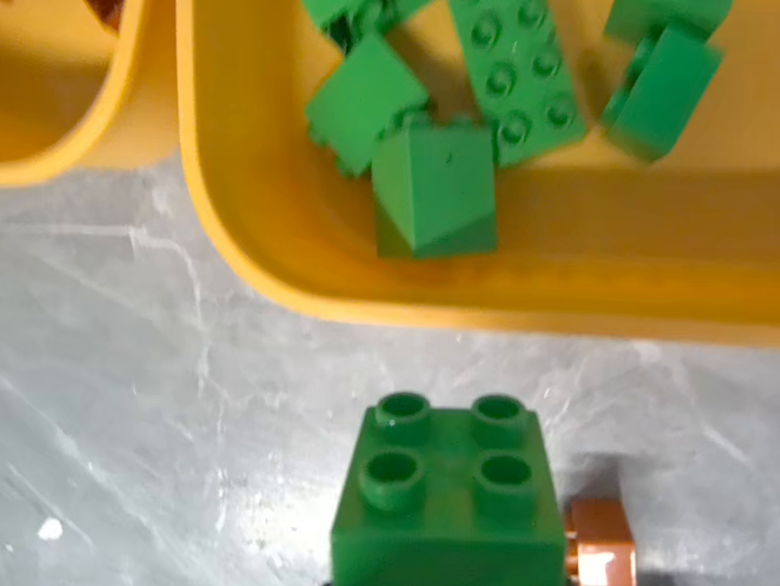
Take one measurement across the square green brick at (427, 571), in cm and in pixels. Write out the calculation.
Physical size ≈ 3.0 cm
Opposite edges: (332, 569), (563, 576)
Size in pixels = sqrt((563 - 332)^2 + (576 - 569)^2) = 231 px
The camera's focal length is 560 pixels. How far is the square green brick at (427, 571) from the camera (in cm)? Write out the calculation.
Distance = focal length * physical size / size in pixels = 560 * 3.0 / 231 = 7.3 cm
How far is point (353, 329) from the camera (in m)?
0.228
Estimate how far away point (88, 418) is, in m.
0.253
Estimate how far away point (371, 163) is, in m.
0.197
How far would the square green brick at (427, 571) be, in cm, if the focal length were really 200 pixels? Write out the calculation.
Distance = focal length * physical size / size in pixels = 200 * 3.0 / 231 = 2.6 cm
